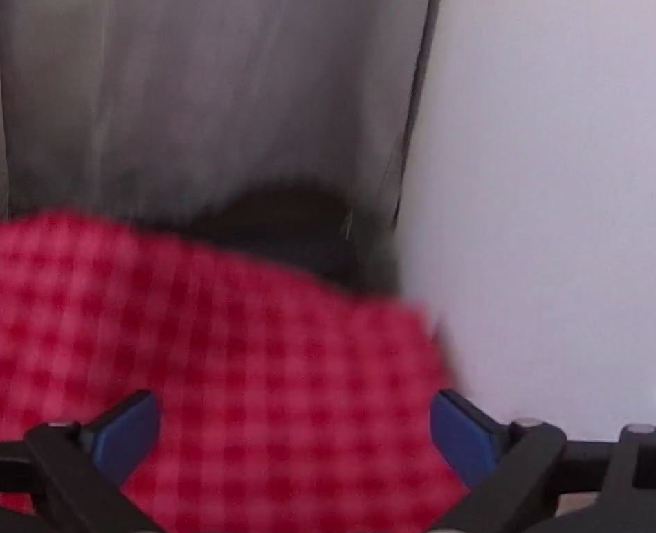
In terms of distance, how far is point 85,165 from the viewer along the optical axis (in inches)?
8.64

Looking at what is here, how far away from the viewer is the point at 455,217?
20.7 cm

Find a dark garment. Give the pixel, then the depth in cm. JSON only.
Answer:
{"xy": [288, 224], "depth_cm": 26.7}

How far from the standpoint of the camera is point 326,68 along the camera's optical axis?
0.213 metres

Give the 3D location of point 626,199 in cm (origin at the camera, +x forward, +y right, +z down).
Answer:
(10.9, 7.3, -1.6)

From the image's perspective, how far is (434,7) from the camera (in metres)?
0.193

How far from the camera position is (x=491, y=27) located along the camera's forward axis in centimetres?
15.9

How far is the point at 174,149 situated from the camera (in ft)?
0.740

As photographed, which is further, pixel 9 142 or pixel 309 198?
pixel 309 198

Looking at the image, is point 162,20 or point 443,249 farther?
point 443,249

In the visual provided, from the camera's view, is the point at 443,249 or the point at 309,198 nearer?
the point at 443,249

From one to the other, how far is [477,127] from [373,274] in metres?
0.117

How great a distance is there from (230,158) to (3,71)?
0.375ft

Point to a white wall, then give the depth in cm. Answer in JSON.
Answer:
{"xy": [633, 135], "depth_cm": 10.3}

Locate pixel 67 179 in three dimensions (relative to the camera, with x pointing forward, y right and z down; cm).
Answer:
(22.3, -12.5, -4.2)

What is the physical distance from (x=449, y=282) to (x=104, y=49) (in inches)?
6.94

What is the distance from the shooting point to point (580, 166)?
12.6cm

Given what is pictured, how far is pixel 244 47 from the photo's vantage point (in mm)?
199

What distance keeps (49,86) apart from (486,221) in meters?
0.188
